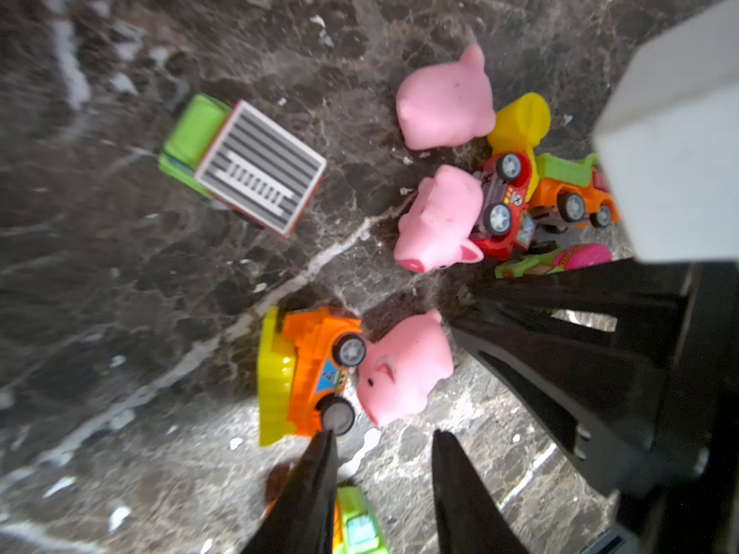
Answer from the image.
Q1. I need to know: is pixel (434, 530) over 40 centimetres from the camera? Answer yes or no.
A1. No

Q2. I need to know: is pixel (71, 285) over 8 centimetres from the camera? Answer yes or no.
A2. Yes

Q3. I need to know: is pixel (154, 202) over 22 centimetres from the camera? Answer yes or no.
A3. No

